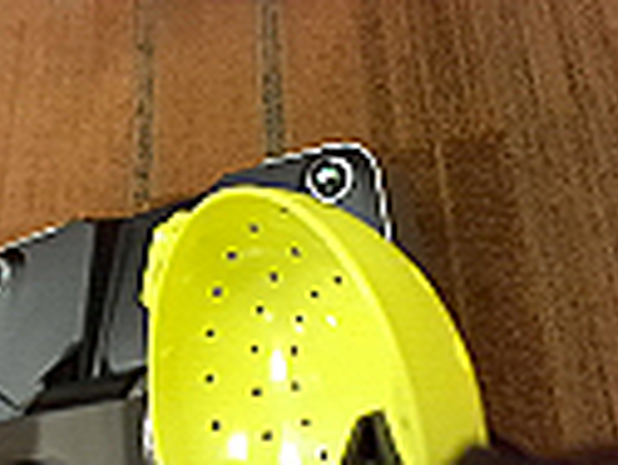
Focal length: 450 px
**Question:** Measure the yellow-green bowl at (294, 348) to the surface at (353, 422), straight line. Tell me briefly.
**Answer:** approx 0.042 meters

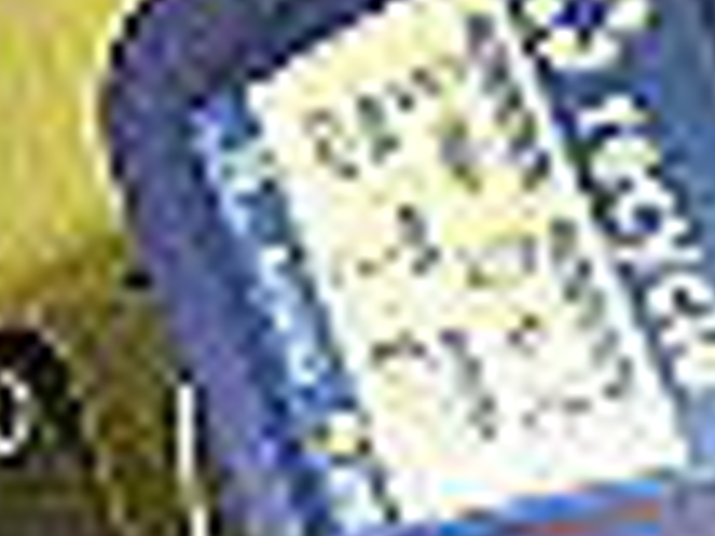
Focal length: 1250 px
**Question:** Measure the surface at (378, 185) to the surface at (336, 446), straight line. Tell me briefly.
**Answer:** approx 0.053 meters

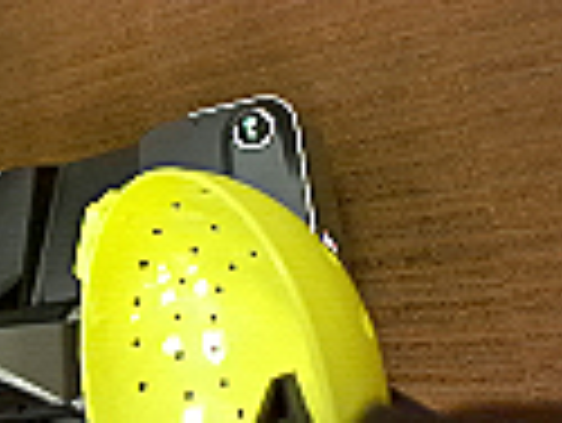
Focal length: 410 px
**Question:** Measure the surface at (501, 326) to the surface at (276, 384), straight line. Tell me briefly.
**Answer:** approx 0.666 meters

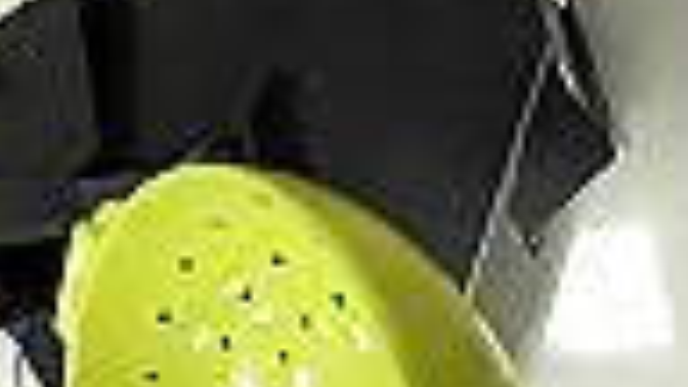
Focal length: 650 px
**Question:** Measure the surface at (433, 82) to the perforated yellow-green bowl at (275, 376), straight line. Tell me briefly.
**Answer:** approx 0.322 meters

